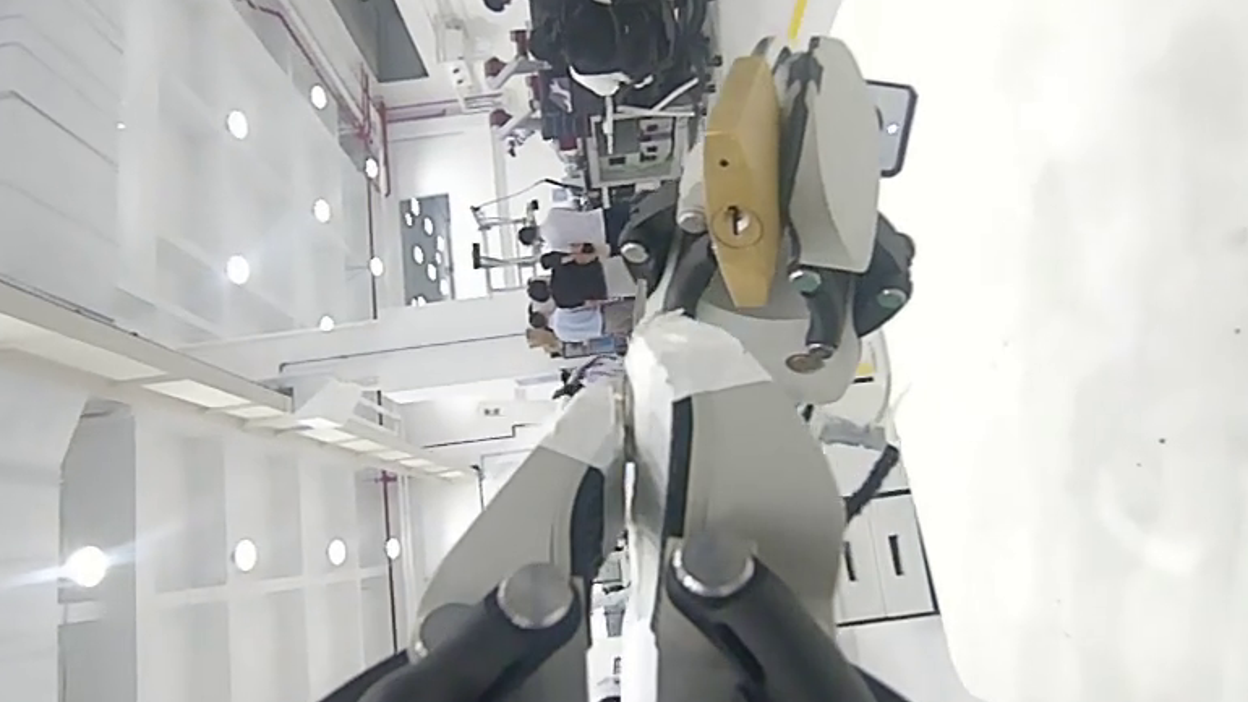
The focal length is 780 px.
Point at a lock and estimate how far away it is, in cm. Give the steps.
Pixel: (741, 185)
Endpoints: (703, 182), (780, 179)
Size in the image = √((780 - 703)² + (182 - 179)²) = 77 px
Real size ≈ 1.7 cm
Depth = focal length × real size / size in the image = 780 × 1.7 / 77 = 17.2 cm
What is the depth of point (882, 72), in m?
0.606
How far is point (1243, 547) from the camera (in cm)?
30.7
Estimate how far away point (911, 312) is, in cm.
61.8
